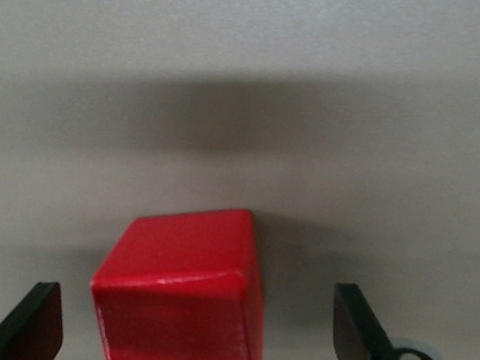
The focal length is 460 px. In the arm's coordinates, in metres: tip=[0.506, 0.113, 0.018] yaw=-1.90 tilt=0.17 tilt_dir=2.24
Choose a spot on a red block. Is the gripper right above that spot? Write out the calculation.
Red block: pixel (174, 287)
Where the gripper would land: (199, 294)
Error right in the picture ≈ -0.003 m
Error up in the picture ≈ 0.018 m
Picture right, in the arm's axes = (cos(yaw), sin(yaw)) = (cos(-1.90), sin(-1.90)) = (-0.323, -0.946)
Picture up, in the arm's axes = (-sin(yaw), cos(yaw)) = (0.946, -0.323)
Move = error right × picture right + error up × picture up = -0.003 × (-0.323, -0.946) + 0.018 × (0.946, -0.323) = (0.018, -0.003) m
Goal = tip + move = (0.506, 0.113) + (0.018, -0.003) = (0.524, 0.110) m
Distance to move = √(0.018² + (-0.003)²) = 0.018 m
Lined up (within 0.02 m)? 0.018 < 0.02, so yes
